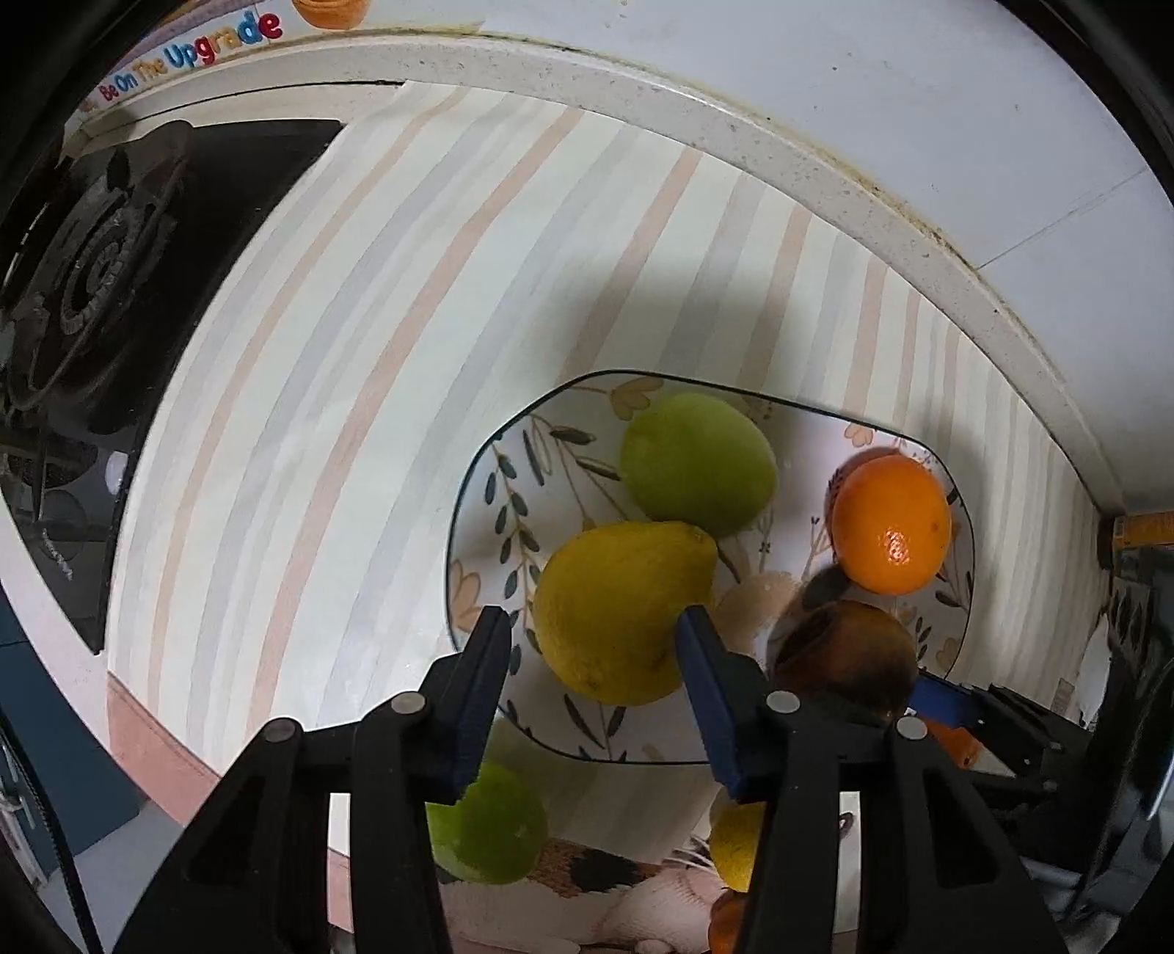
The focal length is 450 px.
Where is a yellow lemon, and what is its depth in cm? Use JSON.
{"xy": [621, 610], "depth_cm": 12.4}
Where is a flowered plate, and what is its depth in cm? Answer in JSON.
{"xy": [485, 514], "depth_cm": 16.5}
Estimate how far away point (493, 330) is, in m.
0.193
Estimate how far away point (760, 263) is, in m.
0.213
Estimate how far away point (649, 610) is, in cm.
12.4
